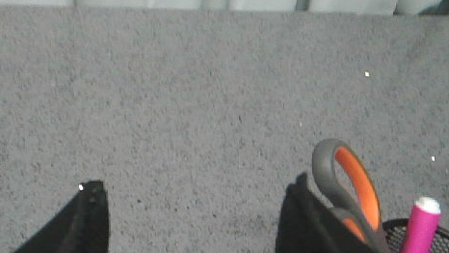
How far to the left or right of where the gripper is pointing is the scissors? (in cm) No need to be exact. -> 9 cm right
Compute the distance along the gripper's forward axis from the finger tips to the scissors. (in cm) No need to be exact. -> about 11 cm
